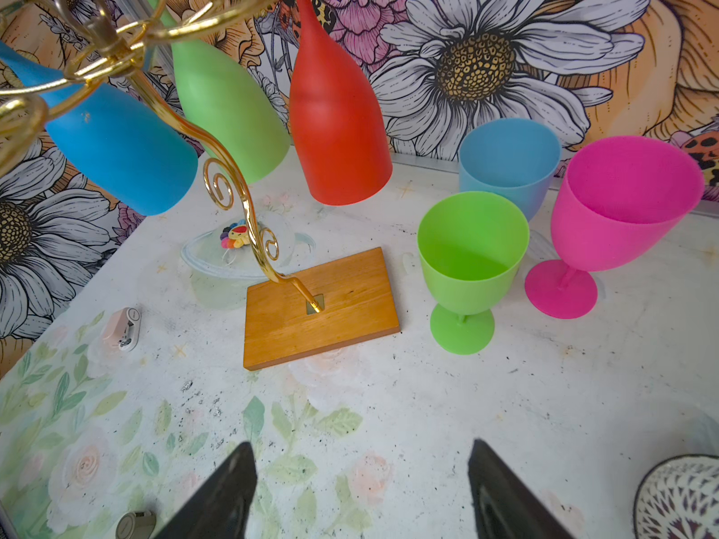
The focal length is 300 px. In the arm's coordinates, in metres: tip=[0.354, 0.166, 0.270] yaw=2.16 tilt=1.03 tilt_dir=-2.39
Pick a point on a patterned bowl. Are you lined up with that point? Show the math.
Patterned bowl: at (703, 497)
Going straight down, the gripper lands at: (422, 473)
Offset right in the picture ≈ 0.220 m
Offset up in the picture ≈ -0.016 m
Picture right, in the arm's axes = (cos(yaw), sin(yaw)) = (cos(2.16), sin(2.16)) = (-0.556, 0.831)
Picture up, in the arm's axes = (-sin(yaw), cos(yaw)) = (-0.831, -0.556)
Move = offset right × picture right + offset up × picture up = 0.220 × (-0.556, 0.831) + (-0.016) × (-0.831, -0.556) = (-0.109, 0.192) m
Goal = tip + move = (0.354, 0.166) + (-0.109, 0.192) = (0.245, 0.358) m
Distance to move = √((-0.109)² + 0.192²) = 0.221 m
Lined up (within 0.02 m)? 0.221 ≥ 0.02, so no
